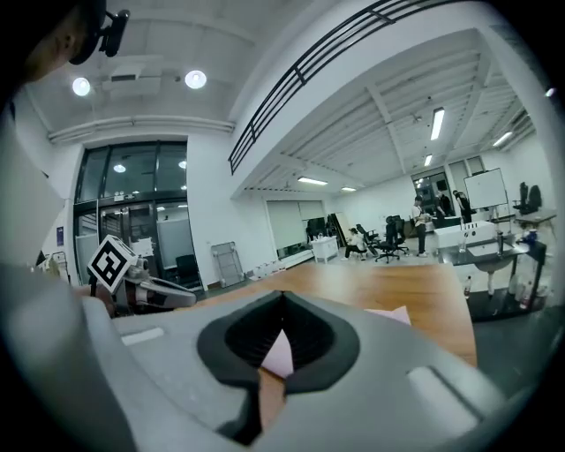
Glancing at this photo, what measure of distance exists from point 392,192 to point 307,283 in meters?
6.221

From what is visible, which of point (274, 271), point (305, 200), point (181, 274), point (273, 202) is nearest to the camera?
point (181, 274)

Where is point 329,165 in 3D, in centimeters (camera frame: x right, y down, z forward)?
(127.4, -169.3, 339.1)

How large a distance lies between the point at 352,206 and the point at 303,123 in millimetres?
5530

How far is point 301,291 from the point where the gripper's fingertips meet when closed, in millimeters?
564

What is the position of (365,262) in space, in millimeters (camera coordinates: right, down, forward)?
(2352, 1038, 3387)

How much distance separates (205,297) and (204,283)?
0.481 m

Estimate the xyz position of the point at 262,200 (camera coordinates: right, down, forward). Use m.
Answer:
(-0.721, -0.874, 4.446)

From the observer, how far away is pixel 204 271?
300.7 centimetres

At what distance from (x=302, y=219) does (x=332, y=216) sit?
1695 mm

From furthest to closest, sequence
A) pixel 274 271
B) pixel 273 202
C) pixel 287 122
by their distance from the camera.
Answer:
pixel 273 202
pixel 274 271
pixel 287 122

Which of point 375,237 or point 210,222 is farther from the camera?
point 375,237

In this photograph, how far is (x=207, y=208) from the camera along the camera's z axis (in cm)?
331.5

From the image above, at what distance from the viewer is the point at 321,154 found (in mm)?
2731

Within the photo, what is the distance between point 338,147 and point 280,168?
1.440 metres

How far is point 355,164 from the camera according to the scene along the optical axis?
11.471 ft

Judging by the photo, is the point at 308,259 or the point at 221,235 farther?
the point at 308,259

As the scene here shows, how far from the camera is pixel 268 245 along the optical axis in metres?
4.305

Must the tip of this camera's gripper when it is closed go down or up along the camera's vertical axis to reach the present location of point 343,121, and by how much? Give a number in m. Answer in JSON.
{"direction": "up", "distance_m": 1.776}

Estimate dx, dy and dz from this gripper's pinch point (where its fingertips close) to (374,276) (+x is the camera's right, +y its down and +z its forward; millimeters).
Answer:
(440, 187, 432)

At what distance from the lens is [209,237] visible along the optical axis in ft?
10.698

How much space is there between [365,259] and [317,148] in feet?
11.140

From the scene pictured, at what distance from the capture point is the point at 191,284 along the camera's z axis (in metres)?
2.741

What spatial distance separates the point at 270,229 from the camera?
440.2 cm

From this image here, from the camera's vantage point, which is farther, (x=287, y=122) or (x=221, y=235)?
(x=221, y=235)

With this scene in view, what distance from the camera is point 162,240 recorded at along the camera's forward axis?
275.6cm

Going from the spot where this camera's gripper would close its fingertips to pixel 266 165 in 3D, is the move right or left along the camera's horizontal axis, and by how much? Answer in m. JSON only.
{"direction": "left", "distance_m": 0.333}
